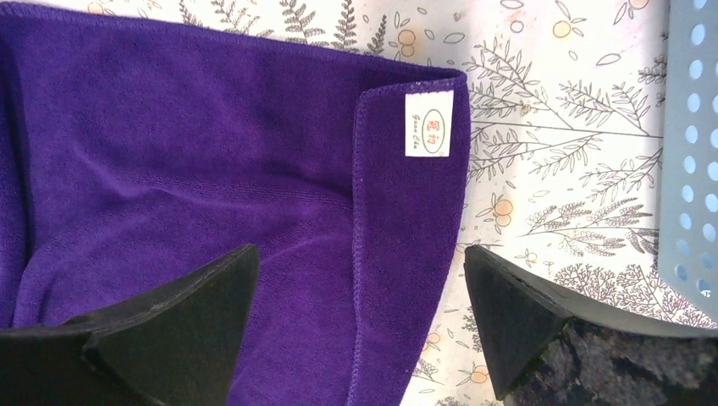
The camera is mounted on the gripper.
distance from camera to the spot at pixel (201, 81)? (Unit: inches) Reply in plain English.
8.1 in or so.

Estimate the distance between the camera and the white tag @ (428, 123). (Unit: inches) Reply in plain English.
I'd estimate 7.4 in.

Tell me the distance between the camera and the blue basket @ (689, 127). (Unit: inches) Reply in plain English.
Estimated at 6.8 in.

depth from camera for the spot at pixel (196, 355)
(Unit: inches) Reply in plain English.
Estimated at 3.8 in.

Of the two, the spot at pixel (420, 77) and the spot at pixel (249, 271), which is closest to the camera? Reply in plain English.
Looks like the spot at pixel (249, 271).

Please tell me the depth of the spot at pixel (319, 77) as seen from the camera. (Unit: inches) Reply in plain English.
The camera is 7.8 in from the spot at pixel (319, 77).

Straight-line distance, the white tag @ (428, 123) to the blue basket @ (689, 127)? (Unit: inches) Reply in plain English.
About 4.8 in apart.

